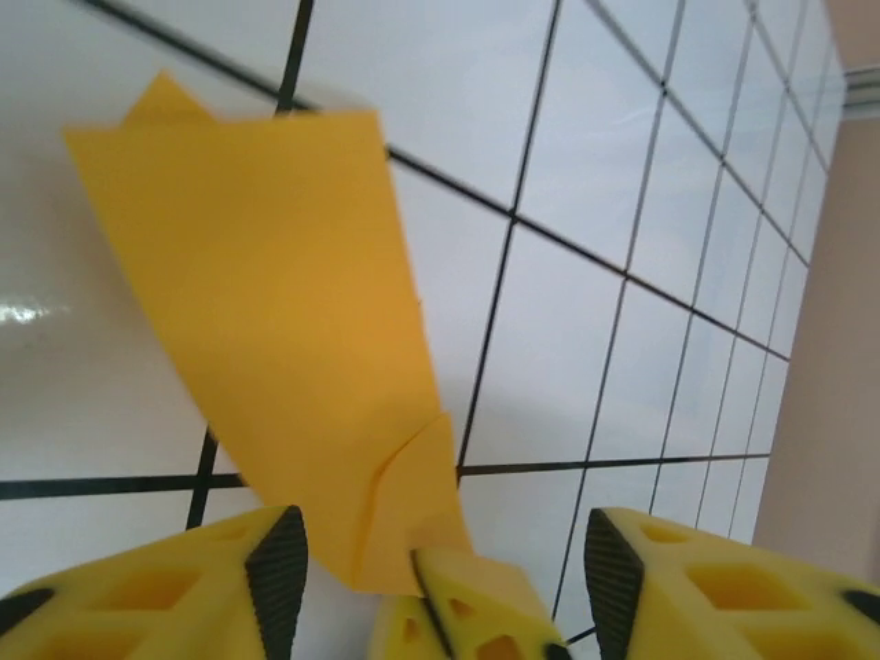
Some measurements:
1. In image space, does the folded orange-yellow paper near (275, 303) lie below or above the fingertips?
above
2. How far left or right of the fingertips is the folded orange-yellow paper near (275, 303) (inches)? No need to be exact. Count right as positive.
-2
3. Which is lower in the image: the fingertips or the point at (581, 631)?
the point at (581, 631)
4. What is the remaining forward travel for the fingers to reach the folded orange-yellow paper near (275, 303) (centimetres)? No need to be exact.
6
